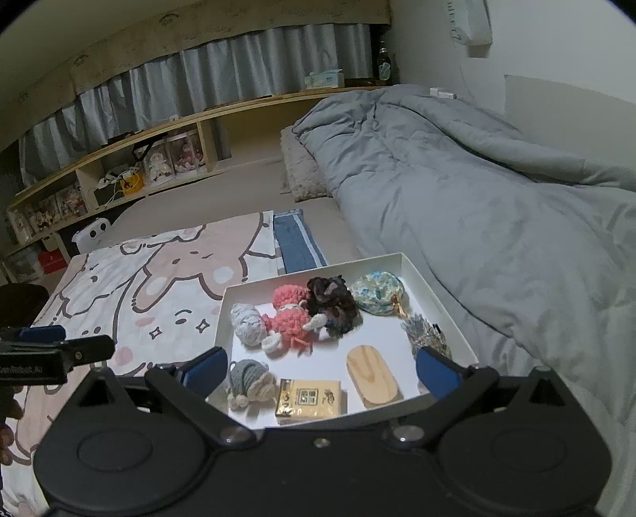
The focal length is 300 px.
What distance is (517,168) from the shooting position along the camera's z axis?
21.65 inches

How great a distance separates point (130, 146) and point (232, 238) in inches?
45.03

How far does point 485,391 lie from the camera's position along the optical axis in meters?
0.071

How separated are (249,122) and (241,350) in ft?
4.333

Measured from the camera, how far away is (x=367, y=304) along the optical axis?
17.81 inches

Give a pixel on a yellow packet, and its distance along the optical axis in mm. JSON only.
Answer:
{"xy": [312, 402], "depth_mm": 316}

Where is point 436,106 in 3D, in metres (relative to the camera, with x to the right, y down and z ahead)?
(0.338, -0.517, 0.748)

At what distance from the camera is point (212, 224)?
79.1cm

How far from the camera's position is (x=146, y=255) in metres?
0.718

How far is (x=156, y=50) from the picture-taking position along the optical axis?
1003mm

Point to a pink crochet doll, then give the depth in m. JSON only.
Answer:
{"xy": [289, 313], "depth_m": 0.408}

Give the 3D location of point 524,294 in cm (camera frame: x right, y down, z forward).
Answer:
(22.6, 2.0, 28.2)

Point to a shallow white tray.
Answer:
(310, 273)

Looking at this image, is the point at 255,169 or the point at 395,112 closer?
the point at 395,112

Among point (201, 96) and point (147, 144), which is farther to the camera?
point (201, 96)

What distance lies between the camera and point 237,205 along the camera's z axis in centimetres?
95.1

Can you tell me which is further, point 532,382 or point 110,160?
point 110,160

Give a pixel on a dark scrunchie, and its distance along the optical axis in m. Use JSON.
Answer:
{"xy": [332, 304], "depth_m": 0.429}

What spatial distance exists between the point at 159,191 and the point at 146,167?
15.3 centimetres

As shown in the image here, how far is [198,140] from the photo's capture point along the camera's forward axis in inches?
46.64

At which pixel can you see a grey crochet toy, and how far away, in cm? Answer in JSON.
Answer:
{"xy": [249, 381], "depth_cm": 33.0}

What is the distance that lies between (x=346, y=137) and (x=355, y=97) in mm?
238

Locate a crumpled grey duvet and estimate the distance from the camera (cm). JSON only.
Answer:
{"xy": [496, 207], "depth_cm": 41.5}
